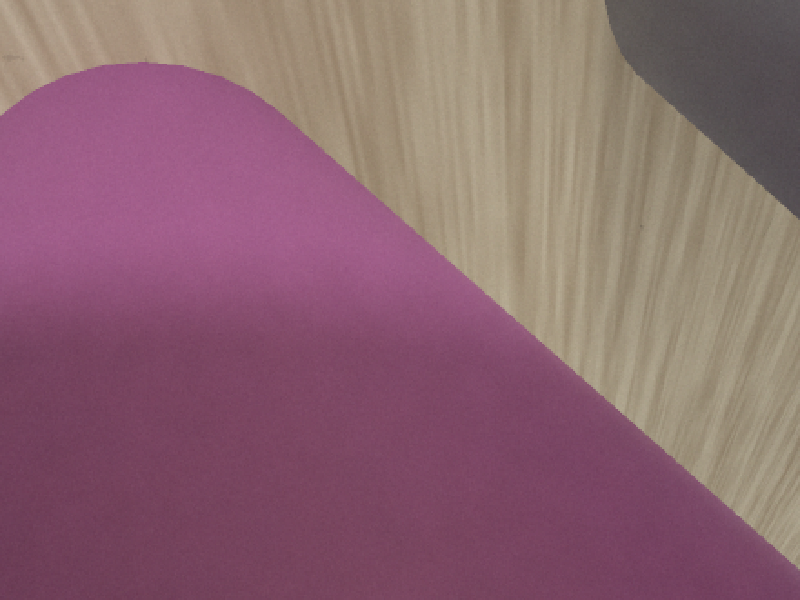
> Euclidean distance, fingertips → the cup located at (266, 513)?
4.0 inches.
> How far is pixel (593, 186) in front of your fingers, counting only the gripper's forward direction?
0.9 inches.
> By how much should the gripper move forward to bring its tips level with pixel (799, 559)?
4.0 inches.
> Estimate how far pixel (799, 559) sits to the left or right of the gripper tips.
8.0 inches to the right.
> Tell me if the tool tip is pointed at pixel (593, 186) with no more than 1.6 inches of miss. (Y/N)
N.
